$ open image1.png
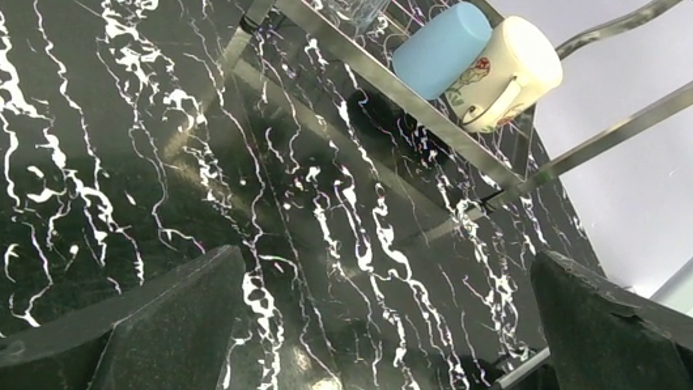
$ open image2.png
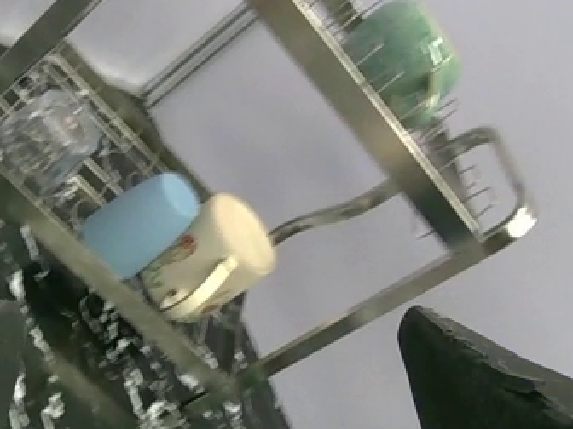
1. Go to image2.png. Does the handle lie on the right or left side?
left
